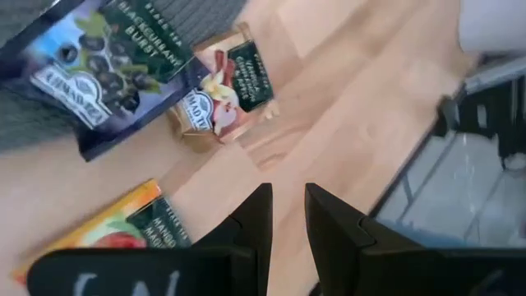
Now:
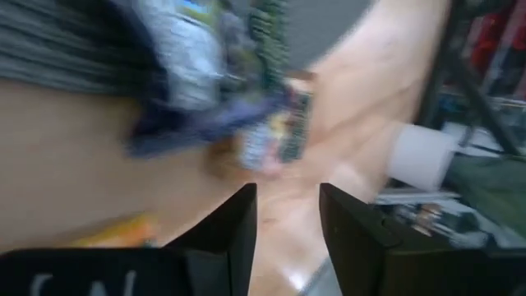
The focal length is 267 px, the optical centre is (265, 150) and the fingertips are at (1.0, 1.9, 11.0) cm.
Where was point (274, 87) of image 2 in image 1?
[173, 69]
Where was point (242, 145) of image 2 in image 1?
[185, 117]
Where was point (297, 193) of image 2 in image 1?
[302, 125]
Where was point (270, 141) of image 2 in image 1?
[214, 104]
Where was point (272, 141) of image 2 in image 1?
[215, 102]
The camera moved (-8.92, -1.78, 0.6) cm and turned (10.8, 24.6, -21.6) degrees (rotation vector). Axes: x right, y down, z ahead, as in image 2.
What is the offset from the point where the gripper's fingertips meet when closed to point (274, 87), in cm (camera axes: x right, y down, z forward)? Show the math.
In image 1: (173, 69)
Lens distortion: small
With the camera's turn undone = (173, 69) rotated by (-10.8, -24.6, 21.6) degrees = (65, 51)
Disparity in x = 65 - 274 = -209 px
Pixels from centre = 65 - 265 = -200 px
Depth = (focal length * move right - pixels from centre * move ahead) / disparity = (267 * (-8.92) - (-200) * 0.6) / (-209) = (-2381.64 - (-120)) / (-209) = -2261.64 / (-209) = 10.8 cm
Right of the camera = (x - centre x) * depth / focal length = (274 - 265) * 10.8 / 267 = 0.4 cm
Down from the camera = (y - centre y) * depth / focal length = (87 - 150) * 10.8 / 267 = -2.5 cm
From the fingertips = (right, down, depth) - fingertips = (0.4, -2.5, 10.8) - (1.0, 1.9, 11.0) = (-0.6, -4.4, -0.2) cm
Would closing now pinch that exact spot? no
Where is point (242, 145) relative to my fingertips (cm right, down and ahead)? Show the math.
In image 1: (185, 117)
Lens distortion: small
With the camera's turn undone = (185, 117) rotated by (-10.8, -24.6, 21.6) degrees = (51, 107)
Disparity in x = 51 - 242 = -191 px
Pixels from centre = 51 - 265 = -214 px
Depth = (focal length * move right - pixels from centre * move ahead) / disparity = (267 * (-8.92) - (-214) * 0.6) / (-191) = (-2381.64 - (-128.4)) / (-191) = -2253.24 / (-191) = 11.8 cm
Right of the camera = (x - centre x) * depth / focal length = (242 - 265) * 11.8 / 267 = -1.0 cm
Down from the camera = (y - centre y) * depth / focal length = (145 - 150) * 11.8 / 267 = -0.2 cm
From the fingertips = (right, down, depth) - fingertips = (-1.0, -0.2, 11.8) - (1.0, 1.9, 11.0) = (-2.0, -2.1, 0.8) cm
Would closing now pinch that exact spot? no
